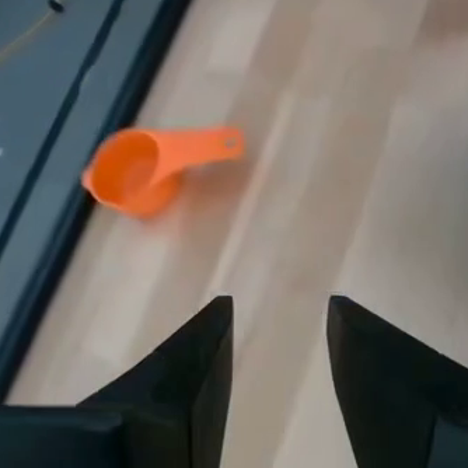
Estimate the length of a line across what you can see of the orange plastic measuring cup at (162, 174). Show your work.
True span ≈ 6.5 cm
Edge pixels: (162, 130), (163, 207)
Apparent span = √((163 − 162)² + (207 − 130)²) = 77 px
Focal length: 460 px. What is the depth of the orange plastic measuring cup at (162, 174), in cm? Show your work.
Depth = focal length × true span / apparent span = 460 × 6.5 / 77 = 38.8 cm
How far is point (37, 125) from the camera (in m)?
1.954
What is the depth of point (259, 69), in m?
0.413
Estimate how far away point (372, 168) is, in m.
0.336
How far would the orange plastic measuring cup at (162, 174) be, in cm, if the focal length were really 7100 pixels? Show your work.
Depth = focal length × true span / apparent span = 7100 × 6.5 / 77 = 599.4 cm
